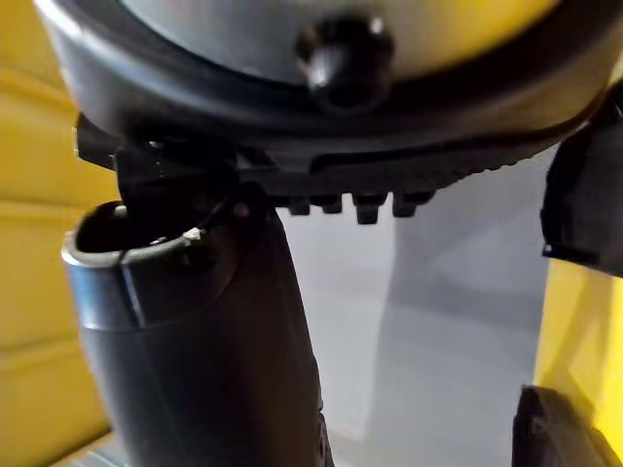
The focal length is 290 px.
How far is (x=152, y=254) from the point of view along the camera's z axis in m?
0.048

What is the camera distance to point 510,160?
75 mm

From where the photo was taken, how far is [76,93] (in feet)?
0.204

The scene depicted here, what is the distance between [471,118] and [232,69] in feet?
0.174

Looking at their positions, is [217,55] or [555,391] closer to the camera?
[217,55]

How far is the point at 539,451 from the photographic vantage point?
17.2 cm

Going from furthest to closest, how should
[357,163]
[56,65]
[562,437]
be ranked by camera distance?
[56,65] > [562,437] > [357,163]

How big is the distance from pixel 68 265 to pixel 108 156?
2.8cm

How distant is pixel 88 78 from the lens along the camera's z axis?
61 millimetres

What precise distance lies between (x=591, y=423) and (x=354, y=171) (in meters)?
0.146

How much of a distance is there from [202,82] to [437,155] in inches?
2.21

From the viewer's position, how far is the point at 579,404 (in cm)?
12.9

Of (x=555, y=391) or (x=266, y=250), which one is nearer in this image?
(x=266, y=250)

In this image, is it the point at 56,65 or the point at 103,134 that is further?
the point at 56,65

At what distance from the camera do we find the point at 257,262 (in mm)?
60

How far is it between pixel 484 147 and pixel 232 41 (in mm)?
60

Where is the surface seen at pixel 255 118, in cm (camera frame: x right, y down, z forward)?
(-1.3, -2.6, 6.4)

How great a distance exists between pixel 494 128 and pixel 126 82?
79 mm

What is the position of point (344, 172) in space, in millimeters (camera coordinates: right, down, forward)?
(8, -19, 86)

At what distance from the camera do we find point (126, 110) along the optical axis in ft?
0.201

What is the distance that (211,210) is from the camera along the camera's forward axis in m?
0.062

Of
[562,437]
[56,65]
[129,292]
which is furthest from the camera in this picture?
[56,65]

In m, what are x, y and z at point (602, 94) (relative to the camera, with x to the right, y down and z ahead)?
(0.059, -0.030, 0.060)
